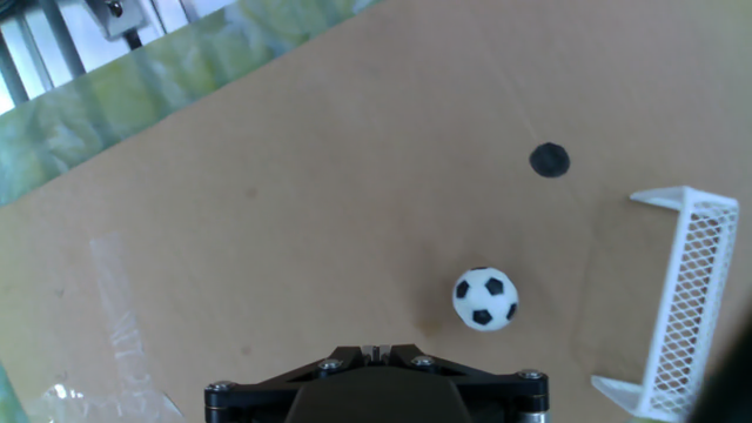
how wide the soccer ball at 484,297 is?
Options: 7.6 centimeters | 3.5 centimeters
3.5 centimeters
